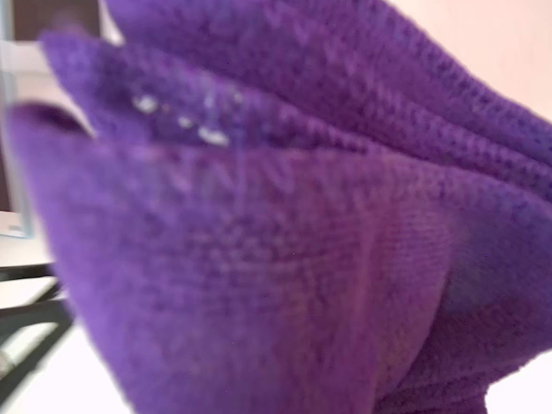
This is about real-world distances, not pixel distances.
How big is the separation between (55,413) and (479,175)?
56.5cm

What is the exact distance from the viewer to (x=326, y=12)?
2.44 inches

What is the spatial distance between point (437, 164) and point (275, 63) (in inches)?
1.48

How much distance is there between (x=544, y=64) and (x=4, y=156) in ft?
1.760

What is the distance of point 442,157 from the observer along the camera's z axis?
65mm

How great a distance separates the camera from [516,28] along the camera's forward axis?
18.7 cm

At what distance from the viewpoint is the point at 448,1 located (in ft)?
0.669

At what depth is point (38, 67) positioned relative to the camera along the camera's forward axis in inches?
15.00

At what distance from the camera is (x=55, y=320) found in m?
0.211

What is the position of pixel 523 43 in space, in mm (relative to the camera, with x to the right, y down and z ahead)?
(160, -99, 186)

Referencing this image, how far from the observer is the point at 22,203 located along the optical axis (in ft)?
1.368

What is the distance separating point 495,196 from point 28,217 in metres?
0.483

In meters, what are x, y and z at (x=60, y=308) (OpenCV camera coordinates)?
(-0.130, 0.059, 0.215)

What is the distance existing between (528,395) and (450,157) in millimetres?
245

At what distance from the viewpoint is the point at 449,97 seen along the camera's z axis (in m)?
0.068

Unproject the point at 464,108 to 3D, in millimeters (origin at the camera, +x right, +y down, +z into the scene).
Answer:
(44, -21, 68)

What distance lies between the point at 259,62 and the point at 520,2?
0.735 ft

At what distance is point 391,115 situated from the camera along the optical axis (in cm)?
6.3
